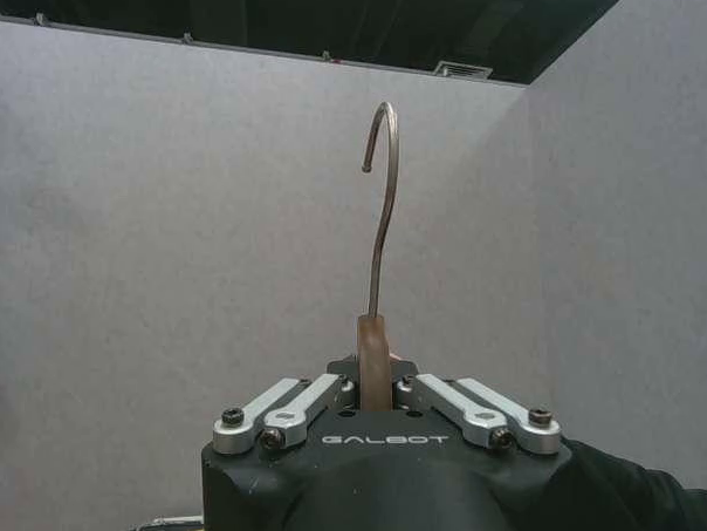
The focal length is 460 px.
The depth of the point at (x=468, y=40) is 13 feet.
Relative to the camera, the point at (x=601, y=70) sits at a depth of 5 feet.
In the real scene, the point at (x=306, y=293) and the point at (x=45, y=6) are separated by 13 feet, point to point.
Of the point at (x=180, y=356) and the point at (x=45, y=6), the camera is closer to the point at (x=180, y=356).
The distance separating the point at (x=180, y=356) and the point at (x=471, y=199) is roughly 4 feet.
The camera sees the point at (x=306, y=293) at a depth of 5 feet.
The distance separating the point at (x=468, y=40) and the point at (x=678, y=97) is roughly 11 feet.
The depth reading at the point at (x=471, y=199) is 5 feet.
